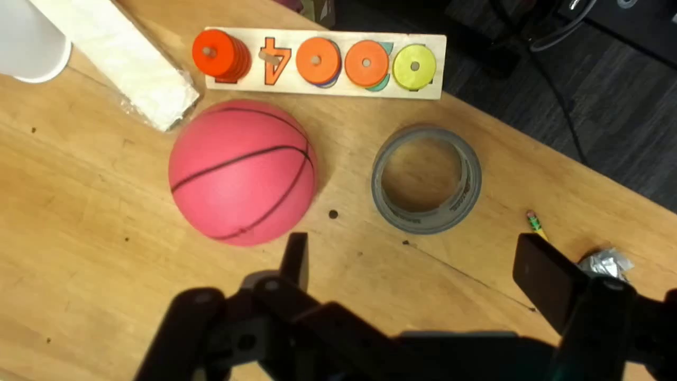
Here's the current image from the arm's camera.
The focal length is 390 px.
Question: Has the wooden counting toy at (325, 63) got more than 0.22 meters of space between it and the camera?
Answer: yes

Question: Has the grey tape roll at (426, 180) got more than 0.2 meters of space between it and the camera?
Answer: yes

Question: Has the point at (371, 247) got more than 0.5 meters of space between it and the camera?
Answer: no

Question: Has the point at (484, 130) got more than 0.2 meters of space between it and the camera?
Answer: yes

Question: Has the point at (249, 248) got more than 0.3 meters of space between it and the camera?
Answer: yes

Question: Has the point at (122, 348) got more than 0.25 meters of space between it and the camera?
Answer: yes

